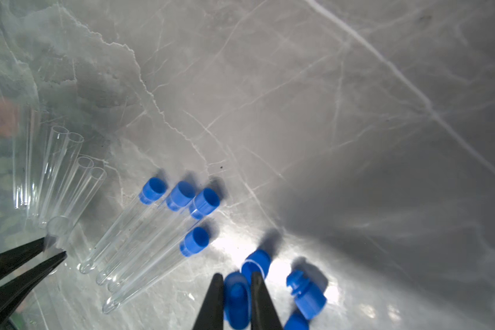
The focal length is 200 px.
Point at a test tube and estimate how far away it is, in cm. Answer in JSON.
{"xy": [194, 243], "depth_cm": 13.8}
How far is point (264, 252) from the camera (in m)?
0.13
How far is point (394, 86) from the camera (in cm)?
9.4
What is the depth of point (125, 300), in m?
0.20
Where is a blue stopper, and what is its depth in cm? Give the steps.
Location: (307, 294)
Opposite edges: (294, 300), (316, 284)
Size in pixels = √((316 - 294)² + (300 - 284)²) = 27 px
Actual size ≈ 1.4 cm
Depth = focal length × actual size / size in pixels = 200 × 1.4 / 27 = 10.4 cm
